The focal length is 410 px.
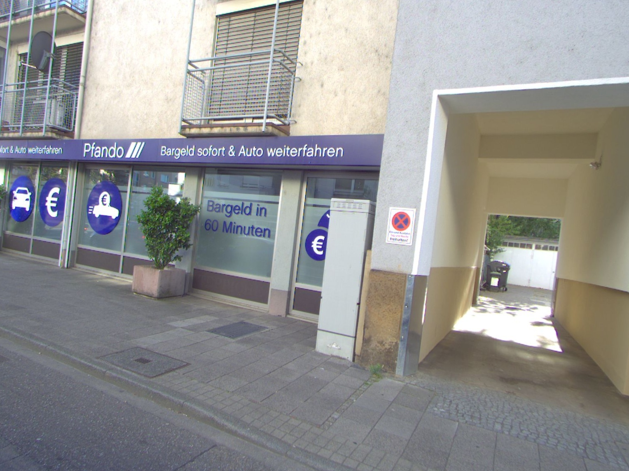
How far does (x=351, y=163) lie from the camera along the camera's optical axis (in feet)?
19.6

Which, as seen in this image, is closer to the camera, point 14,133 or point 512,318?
point 14,133

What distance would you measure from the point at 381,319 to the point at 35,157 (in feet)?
30.1

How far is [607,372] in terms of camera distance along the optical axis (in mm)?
6078

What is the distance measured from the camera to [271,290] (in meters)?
7.02

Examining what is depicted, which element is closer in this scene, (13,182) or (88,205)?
(88,205)

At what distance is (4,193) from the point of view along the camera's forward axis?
1069 cm

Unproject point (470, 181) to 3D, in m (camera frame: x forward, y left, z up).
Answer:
(8.45, -3.14, 1.04)

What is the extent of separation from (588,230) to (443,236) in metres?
4.61

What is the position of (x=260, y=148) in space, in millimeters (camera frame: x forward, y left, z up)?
(6684, 896, 1376)

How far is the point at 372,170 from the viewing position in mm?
6225

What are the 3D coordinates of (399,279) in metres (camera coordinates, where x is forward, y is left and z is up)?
(4.61, -0.95, -0.48)

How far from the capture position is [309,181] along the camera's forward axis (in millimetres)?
7054

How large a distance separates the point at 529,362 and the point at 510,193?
8.72m

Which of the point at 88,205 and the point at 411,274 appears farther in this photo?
the point at 88,205

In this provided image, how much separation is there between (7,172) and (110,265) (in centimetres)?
497

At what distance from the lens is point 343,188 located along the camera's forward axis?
895cm

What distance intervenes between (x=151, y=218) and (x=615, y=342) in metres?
7.32

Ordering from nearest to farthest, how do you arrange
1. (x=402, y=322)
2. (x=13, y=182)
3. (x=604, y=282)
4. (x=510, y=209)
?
(x=402, y=322)
(x=604, y=282)
(x=13, y=182)
(x=510, y=209)

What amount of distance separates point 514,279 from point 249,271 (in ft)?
80.6

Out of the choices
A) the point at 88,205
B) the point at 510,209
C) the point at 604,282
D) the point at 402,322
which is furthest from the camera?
the point at 510,209

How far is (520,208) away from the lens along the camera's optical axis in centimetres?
1351

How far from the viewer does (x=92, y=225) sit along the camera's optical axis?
9.22 metres
